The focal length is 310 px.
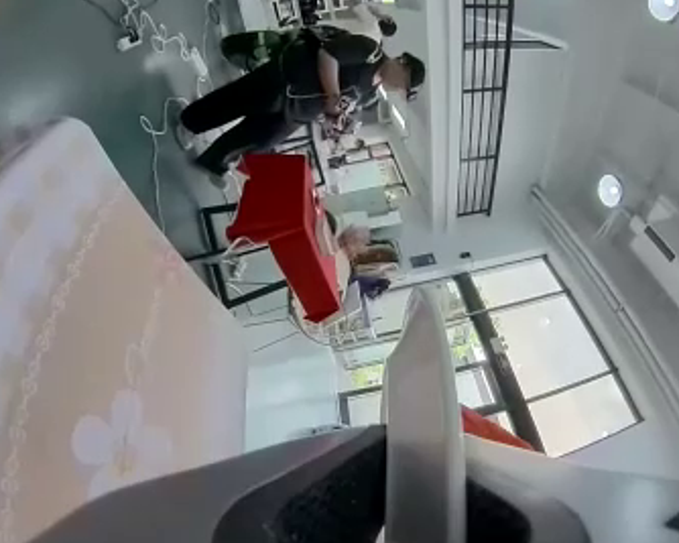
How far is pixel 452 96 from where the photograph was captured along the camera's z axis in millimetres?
3897

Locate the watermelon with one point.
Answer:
(495, 432)

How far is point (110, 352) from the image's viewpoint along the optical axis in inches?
14.66

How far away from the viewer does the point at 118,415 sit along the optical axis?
0.35 metres

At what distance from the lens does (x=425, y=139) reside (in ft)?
15.71

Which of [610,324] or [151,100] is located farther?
[610,324]

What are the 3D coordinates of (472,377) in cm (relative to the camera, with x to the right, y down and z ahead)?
(189.5, 155.3, 404.9)

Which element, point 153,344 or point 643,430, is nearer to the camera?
point 153,344

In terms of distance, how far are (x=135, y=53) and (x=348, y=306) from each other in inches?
149.45

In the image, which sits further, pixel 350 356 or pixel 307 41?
pixel 350 356

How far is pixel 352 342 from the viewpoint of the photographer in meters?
4.71

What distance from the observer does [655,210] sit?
111.24 inches

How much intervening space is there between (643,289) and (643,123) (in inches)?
108.36

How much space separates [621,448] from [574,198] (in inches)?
191.55

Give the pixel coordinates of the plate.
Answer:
(421, 440)

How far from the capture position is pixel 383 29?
286.9cm

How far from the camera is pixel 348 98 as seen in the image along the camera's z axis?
161.9 centimetres

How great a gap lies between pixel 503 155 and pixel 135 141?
5.48 meters

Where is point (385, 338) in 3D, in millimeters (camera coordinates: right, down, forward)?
(697, 1051, 4685)
